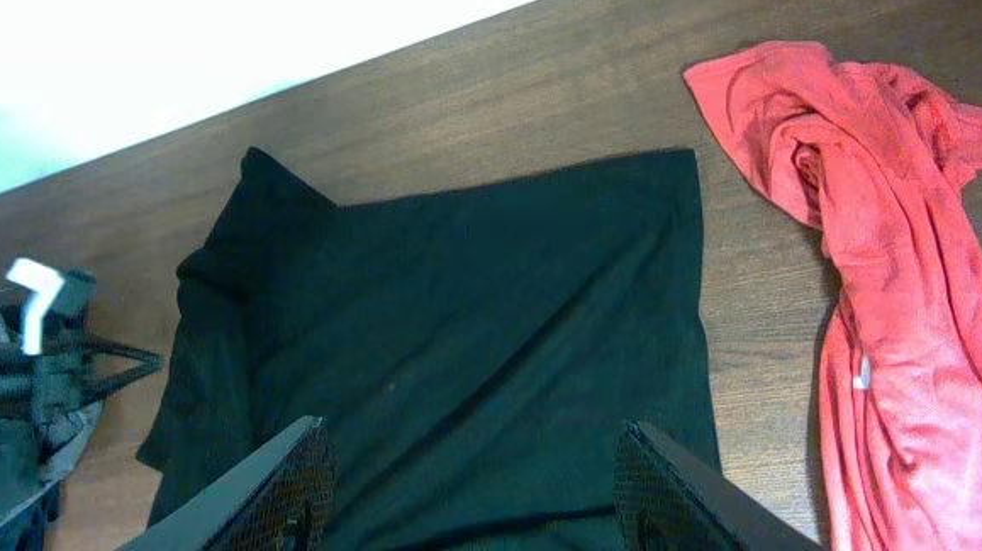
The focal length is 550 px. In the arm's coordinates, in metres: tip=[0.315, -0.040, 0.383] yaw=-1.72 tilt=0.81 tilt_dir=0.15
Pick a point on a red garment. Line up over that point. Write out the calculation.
Red garment: pixel (859, 146)
Going straight down, the gripper lands at: (616, 438)
Offset right in the image ≈ 0.199 m
Offset up in the image ≈ 0.208 m
Image right, in the arm's axes = (cos(yaw), sin(yaw)) = (cos(-1.72), sin(-1.72)) = (-0.149, -0.989)
Image up, in the arm's axes = (-sin(yaw), cos(yaw)) = (0.989, -0.149)
Move = offset right * image right + offset up * image up = 0.199 * (-0.149, -0.989) + 0.208 * (0.989, -0.149) = (0.176, -0.228) m
Goal = tip + move = (0.315, -0.040) + (0.176, -0.228) = (0.491, -0.268) m
Distance to move = sqrt(0.176^2 + (-0.228)^2) = 0.288 m
Lined up before the move (within 0.02 m)? 0.288 >= 0.02, so no
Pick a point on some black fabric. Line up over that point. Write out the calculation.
Black fabric: pixel (467, 321)
Going straight down, the gripper lands at: (616, 438)
Offset right in the image ≈ -0.128 m
Offset up in the image ≈ 0.103 m
Image right, in the arm's axes = (cos(yaw), sin(yaw)) = (cos(-1.72), sin(-1.72)) = (-0.149, -0.989)
Image up, in the arm's axes = (-sin(yaw), cos(yaw)) = (0.989, -0.149)
Move = offset right * image right + offset up * image up = -0.128 * (-0.149, -0.989) + 0.103 * (0.989, -0.149) = (0.121, 0.111) m
Goal = tip + move = (0.315, -0.040) + (0.121, 0.111) = (0.436, 0.071) m
Distance to move = sqrt(0.121^2 + 0.111^2) = 0.164 m
Lined up before the move (within 0.02 m)? 0.164 >= 0.02, so no
